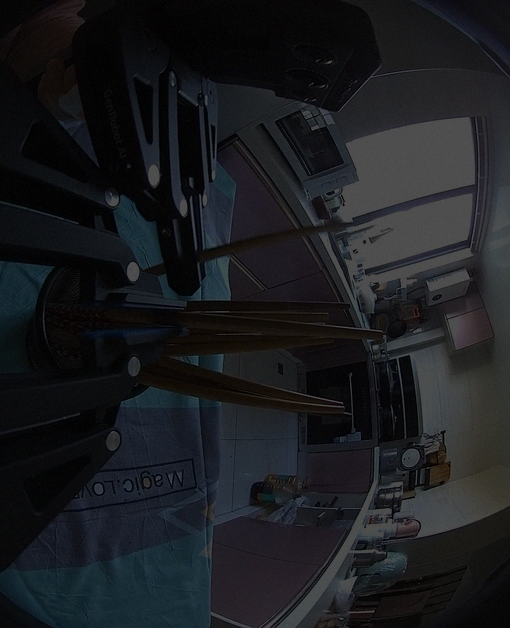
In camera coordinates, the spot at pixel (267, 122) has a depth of 64.7 cm.
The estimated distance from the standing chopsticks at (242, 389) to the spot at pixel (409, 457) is 254.2 cm.
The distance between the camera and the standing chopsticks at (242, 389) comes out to 12.8 cm.
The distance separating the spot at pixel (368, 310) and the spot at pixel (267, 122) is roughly 163.5 cm.
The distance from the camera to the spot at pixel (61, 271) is 10.0 cm.
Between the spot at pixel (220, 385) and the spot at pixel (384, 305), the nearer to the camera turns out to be the spot at pixel (220, 385).
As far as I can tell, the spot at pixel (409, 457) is 157.2 cm from the camera.
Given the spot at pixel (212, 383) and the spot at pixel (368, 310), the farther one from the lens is the spot at pixel (368, 310).
